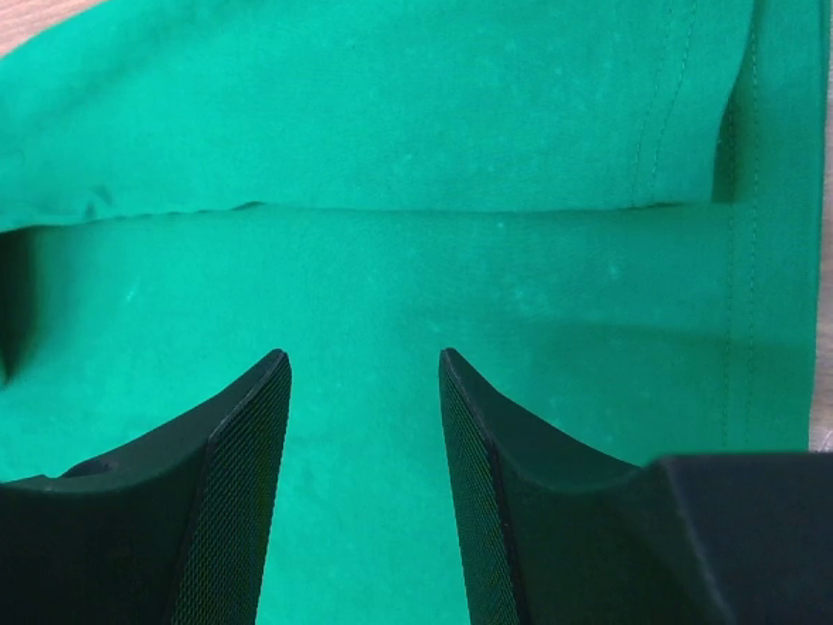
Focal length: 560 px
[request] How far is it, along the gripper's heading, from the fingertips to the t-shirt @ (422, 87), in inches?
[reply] 3.8 in
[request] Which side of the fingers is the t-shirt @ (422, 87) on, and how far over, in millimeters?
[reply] right 20 mm
